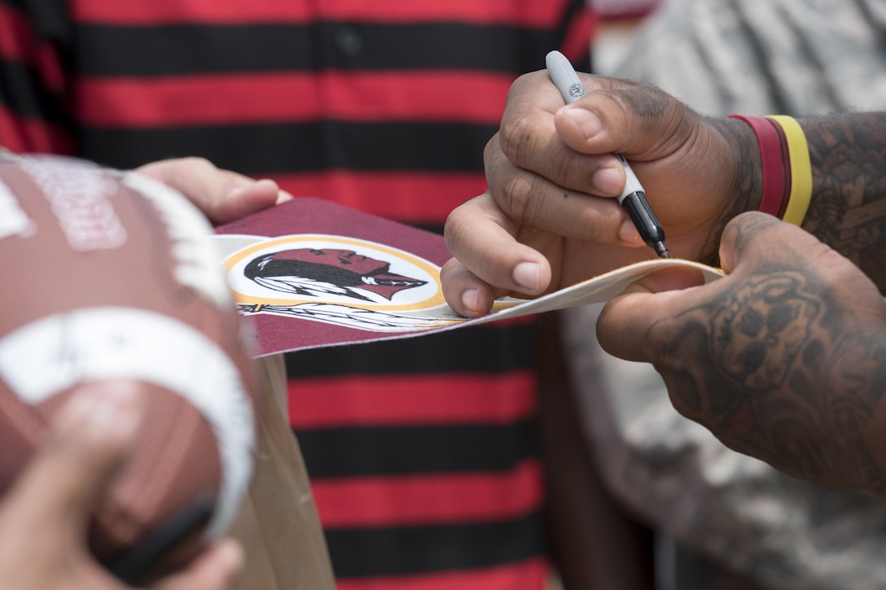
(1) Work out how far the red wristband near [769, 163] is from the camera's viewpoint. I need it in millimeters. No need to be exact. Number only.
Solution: 679
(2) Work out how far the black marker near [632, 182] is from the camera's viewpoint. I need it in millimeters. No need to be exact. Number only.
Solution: 608
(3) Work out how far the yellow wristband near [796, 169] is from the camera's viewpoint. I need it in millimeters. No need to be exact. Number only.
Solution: 682
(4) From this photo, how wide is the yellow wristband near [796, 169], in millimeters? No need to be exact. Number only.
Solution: 12
